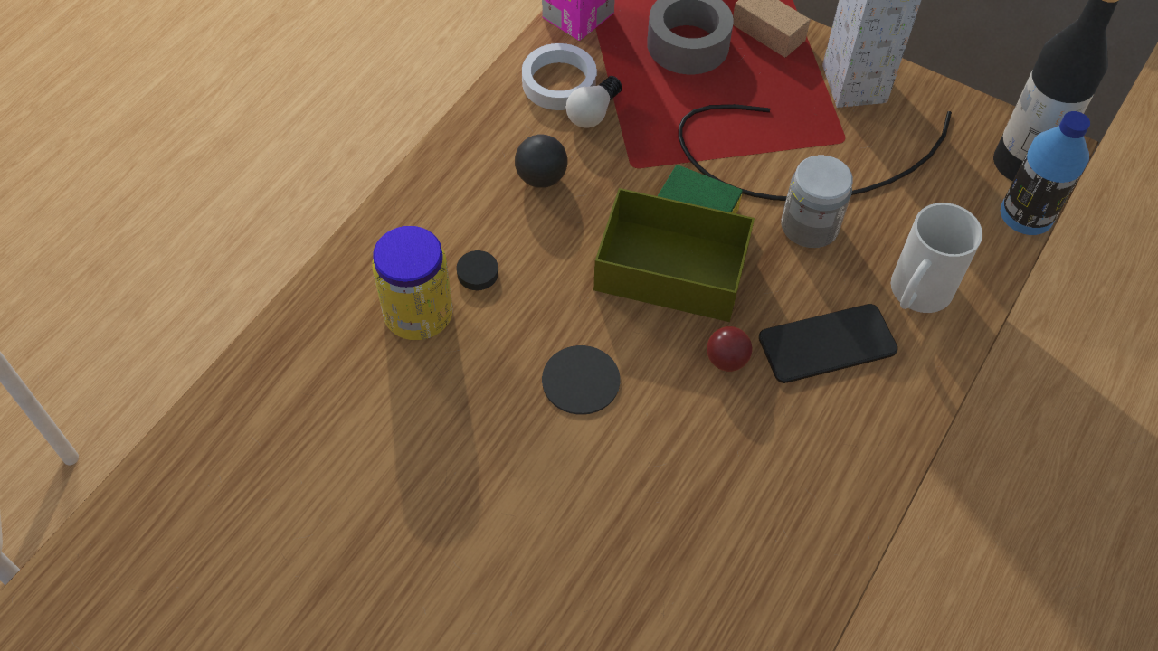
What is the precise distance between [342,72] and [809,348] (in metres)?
1.688

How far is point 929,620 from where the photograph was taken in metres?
2.056

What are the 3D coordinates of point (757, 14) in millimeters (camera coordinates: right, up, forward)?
(245, 427, 1633)

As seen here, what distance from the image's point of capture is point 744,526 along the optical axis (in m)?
1.270

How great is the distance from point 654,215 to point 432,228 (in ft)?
0.901

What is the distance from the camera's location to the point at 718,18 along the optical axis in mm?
1620

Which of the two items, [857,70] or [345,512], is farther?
[857,70]

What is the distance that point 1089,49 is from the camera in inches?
53.21

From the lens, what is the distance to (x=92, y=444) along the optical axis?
221.5cm

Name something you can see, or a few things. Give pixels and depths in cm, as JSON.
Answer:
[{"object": "phone", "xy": [827, 343], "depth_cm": 138.7}]

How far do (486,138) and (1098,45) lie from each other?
743mm

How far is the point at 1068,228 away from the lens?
8.269 feet

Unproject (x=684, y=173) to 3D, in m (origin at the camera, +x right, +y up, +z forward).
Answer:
(0.131, 0.189, 1.483)

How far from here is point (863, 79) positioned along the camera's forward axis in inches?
61.26

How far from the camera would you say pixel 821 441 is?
1326mm

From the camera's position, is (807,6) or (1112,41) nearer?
(1112,41)

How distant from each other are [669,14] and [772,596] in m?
0.824

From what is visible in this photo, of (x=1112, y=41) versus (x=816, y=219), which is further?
(x=1112, y=41)
